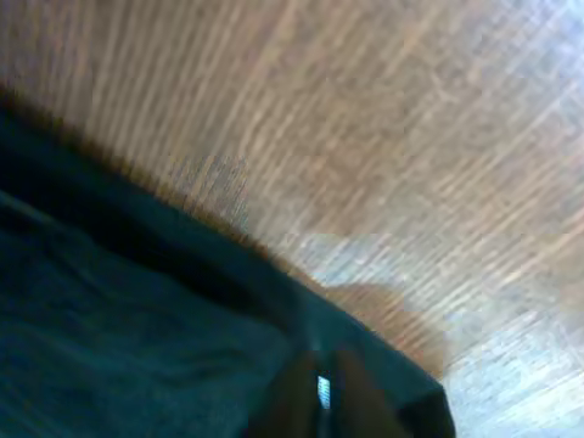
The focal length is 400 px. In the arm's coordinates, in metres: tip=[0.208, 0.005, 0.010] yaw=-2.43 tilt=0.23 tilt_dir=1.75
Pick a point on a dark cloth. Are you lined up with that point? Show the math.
Dark cloth: pixel (82, 304)
Where the gripper would land: (332, 291)
Error right in the image ≈ -0.079 m
Error up in the image ≈ -0.010 m
Image right, in the arm's axes = (cos(yaw), sin(yaw)) = (cos(-2.43), sin(-2.43)) = (-0.757, -0.653)
Image up, in the arm's axes = (-sin(yaw), cos(yaw)) = (0.653, -0.757)
Move = error right * image right + error up * image up = -0.079 * (-0.757, -0.653) + (-0.010) * (0.653, -0.757) = (0.053, 0.059) m
Goal = tip + move = (0.208, 0.005) + (0.053, 0.059) = (0.261, 0.064) m
Distance to move = sqrt(0.053^2 + 0.059^2) = 0.079 m
Lined up (within 0.02 m)? 0.079 >= 0.02, so no
